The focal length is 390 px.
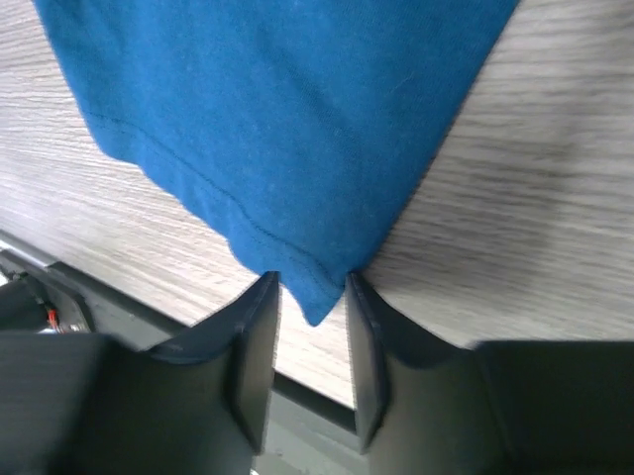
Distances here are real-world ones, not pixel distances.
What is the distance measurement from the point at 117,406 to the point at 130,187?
0.207m

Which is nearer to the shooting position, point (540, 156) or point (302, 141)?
point (540, 156)

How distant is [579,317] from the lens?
0.107 m

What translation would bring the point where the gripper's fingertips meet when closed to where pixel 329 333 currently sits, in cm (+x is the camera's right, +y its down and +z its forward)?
(0.8, 2.6, 2.6)

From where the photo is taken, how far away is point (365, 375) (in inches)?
4.20

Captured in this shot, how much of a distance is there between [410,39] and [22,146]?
0.317 meters

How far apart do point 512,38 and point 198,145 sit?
4.68 inches

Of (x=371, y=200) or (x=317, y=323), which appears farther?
(x=317, y=323)

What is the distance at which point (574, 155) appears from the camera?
0.301 ft

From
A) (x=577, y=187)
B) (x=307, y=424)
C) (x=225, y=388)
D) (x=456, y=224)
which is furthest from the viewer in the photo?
(x=307, y=424)

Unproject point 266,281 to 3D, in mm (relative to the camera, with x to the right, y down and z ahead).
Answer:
(-18, 15, 133)

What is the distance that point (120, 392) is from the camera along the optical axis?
41 millimetres

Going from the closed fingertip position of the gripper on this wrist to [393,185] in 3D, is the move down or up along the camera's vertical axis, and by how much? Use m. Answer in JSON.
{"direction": "up", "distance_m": 0.034}

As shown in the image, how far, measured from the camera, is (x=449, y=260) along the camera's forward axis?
0.405 feet

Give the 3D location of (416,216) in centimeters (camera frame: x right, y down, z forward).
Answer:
(3.1, -0.7, 12.3)

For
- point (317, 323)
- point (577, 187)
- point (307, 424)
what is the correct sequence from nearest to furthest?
point (577, 187)
point (317, 323)
point (307, 424)

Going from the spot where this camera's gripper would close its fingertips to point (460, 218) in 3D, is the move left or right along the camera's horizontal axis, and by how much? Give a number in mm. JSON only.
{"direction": "right", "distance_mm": 45}

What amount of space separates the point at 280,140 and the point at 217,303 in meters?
0.123

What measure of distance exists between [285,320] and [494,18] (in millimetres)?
148

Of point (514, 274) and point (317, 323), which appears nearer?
point (514, 274)

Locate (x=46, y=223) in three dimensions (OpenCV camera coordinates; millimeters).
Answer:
(-240, -12, 338)

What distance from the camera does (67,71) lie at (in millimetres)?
179

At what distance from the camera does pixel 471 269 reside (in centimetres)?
12.0

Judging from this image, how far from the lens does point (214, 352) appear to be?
71mm

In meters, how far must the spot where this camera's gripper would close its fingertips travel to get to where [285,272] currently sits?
0.018

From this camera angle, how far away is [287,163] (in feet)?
0.449

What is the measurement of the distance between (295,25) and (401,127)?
4.3 cm
